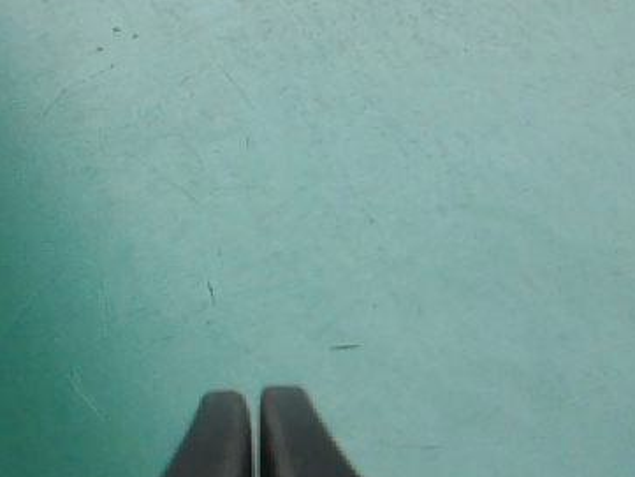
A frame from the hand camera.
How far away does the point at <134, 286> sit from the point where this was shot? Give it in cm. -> approx. 30.6 cm
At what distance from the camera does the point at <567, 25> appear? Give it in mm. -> approx. 368 mm
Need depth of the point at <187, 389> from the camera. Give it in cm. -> approx. 28.2 cm
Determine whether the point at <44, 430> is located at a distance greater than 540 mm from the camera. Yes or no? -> no
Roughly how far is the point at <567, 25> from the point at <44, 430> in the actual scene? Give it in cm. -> approx. 25.9 cm
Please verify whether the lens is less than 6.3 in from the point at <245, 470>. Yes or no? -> yes
